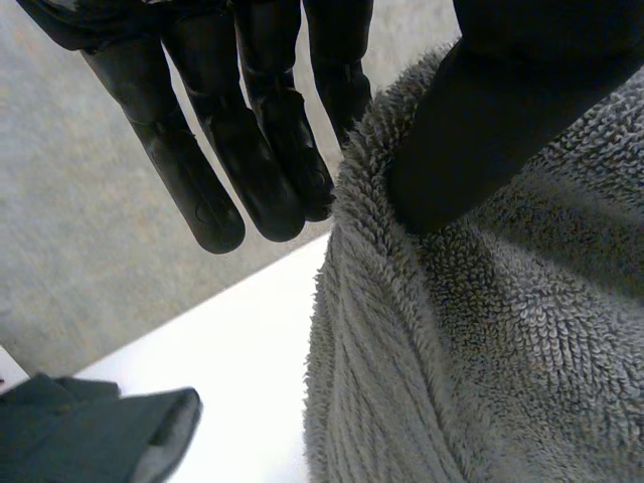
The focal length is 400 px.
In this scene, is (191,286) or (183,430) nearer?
(183,430)

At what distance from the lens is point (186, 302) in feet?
2.179

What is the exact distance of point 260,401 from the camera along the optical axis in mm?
361

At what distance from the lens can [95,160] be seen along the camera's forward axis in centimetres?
57.6

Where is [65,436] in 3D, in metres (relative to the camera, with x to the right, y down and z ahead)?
(-0.220, 0.164, 0.336)

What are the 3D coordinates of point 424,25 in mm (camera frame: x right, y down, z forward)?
(178, -386, 691)

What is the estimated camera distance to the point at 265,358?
16.63 inches

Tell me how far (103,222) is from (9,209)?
119 millimetres

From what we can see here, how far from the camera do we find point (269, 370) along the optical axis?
0.400m

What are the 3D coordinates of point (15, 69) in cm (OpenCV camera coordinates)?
(-41.1, -23.4, 52.4)

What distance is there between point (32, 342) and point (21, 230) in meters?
0.175

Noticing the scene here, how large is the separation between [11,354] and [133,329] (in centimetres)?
17.2

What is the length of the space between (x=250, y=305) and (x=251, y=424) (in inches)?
9.66

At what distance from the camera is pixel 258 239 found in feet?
2.229

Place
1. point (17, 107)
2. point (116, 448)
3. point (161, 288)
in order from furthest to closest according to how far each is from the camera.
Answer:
point (161, 288), point (17, 107), point (116, 448)

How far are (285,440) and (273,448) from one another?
0.011 meters

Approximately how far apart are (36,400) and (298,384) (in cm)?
27.9

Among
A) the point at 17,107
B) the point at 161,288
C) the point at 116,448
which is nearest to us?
the point at 116,448

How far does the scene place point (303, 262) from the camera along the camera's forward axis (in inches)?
25.07

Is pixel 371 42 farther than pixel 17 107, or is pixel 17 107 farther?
pixel 371 42

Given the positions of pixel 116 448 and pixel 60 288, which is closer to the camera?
pixel 116 448

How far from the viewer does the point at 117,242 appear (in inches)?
24.03

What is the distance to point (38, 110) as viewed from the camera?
1.776ft
